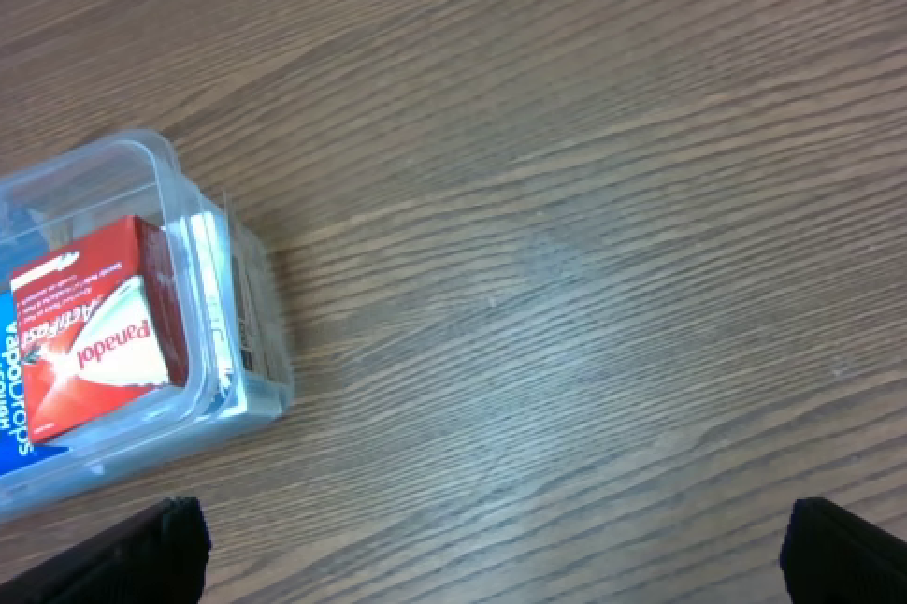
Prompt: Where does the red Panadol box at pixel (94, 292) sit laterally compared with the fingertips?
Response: 17.7 cm left

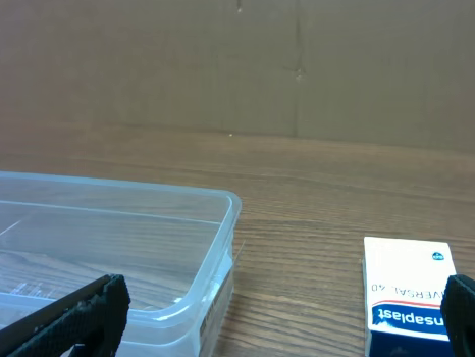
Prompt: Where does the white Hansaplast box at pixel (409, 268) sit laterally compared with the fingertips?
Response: 11.3 cm right

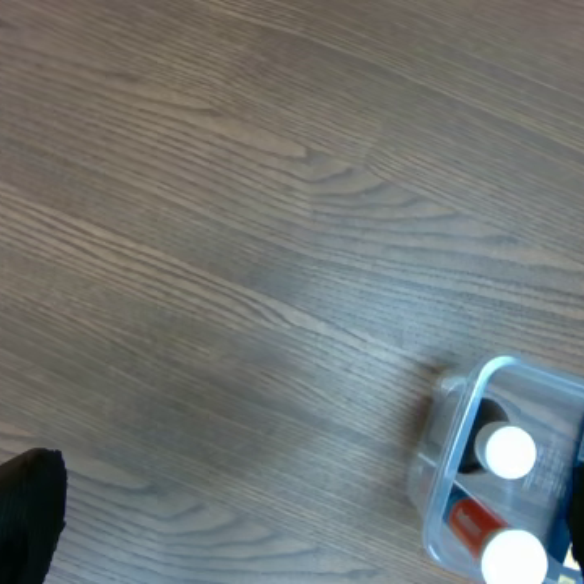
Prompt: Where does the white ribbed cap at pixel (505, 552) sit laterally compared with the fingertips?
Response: 9.8 cm right

